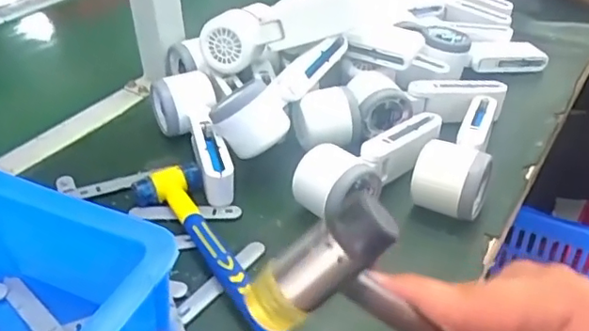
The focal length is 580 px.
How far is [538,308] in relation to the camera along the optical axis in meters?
0.252

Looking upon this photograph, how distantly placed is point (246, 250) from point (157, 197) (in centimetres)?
9.5

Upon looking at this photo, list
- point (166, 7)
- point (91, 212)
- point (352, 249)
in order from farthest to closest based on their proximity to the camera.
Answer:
point (166, 7) > point (91, 212) > point (352, 249)

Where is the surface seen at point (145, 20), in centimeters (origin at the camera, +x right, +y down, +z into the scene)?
(-16.4, -16.0, 63.8)

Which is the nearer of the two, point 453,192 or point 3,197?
point 3,197

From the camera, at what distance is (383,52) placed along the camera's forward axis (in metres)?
0.579

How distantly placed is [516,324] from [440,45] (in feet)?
1.500

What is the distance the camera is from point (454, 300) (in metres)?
0.246

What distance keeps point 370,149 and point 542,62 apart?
0.329m

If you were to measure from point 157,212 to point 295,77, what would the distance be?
0.180m

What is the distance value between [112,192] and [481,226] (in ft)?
1.061

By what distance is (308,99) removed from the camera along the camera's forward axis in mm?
557

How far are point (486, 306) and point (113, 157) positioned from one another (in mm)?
411

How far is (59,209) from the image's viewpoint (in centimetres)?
36.8

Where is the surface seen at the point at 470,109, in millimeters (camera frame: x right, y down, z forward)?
(173, -55, 569)

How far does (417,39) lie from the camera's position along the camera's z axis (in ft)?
1.899

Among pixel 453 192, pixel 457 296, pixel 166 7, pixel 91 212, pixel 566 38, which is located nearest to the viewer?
pixel 457 296

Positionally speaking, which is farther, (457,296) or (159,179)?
(159,179)

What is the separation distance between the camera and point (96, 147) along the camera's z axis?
22.32 inches

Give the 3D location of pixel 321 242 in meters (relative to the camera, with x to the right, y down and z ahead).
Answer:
(0.009, 0.027, 0.205)

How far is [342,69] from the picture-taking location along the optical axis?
62.1cm

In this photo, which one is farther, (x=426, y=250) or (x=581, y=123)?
(x=581, y=123)

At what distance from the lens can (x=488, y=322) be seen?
9.72 inches
